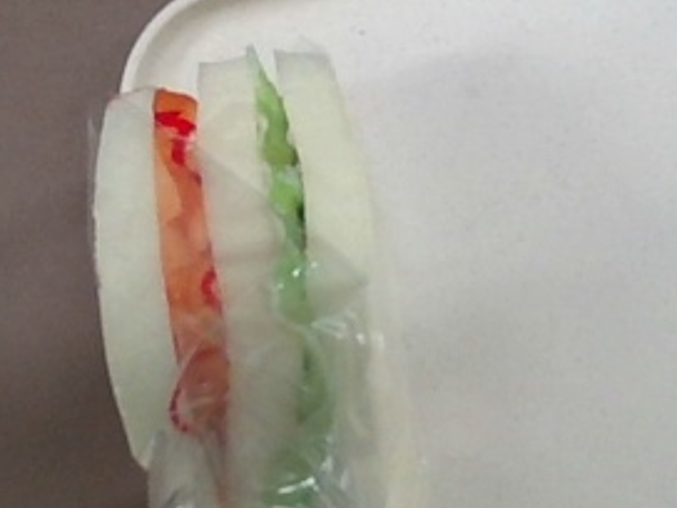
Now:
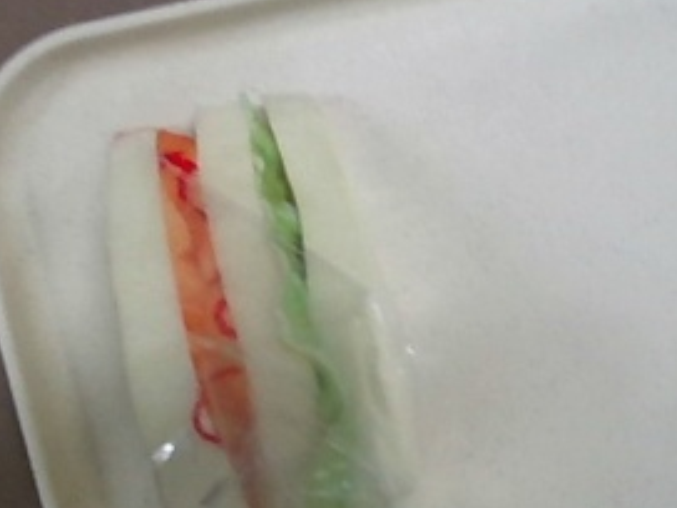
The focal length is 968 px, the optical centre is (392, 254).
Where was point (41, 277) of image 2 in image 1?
hidden
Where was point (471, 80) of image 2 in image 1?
[550, 20]
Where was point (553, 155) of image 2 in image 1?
[622, 83]
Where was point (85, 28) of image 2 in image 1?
out of view
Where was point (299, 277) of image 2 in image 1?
moved
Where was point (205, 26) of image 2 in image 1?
out of view
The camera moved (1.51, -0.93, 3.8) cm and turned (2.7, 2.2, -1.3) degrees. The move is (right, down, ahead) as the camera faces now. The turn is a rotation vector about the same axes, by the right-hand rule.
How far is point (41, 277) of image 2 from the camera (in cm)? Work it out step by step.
Same point in image 1: hidden, so can't triangulate
Depth by eye ≈ 22.1 cm
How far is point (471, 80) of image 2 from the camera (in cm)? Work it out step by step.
Same point in image 1: (550, 20)
Lens distortion: small
With the camera's turn undone = (550, 20) rotated by (-2.7, -2.2, 1.3) degrees = (515, 72)
Parallax in x = 515 - 471 = 44 px
Pixels from centre = 515 - 392 = 123 px
Depth = (focal length * move right - pixels from centre * move ahead) / parallax = (968 * 1.51 - 123 * 3.8) / 44 = (1461.68 - 467.4) / 44 = 994.28 / 44 = 22.6 cm
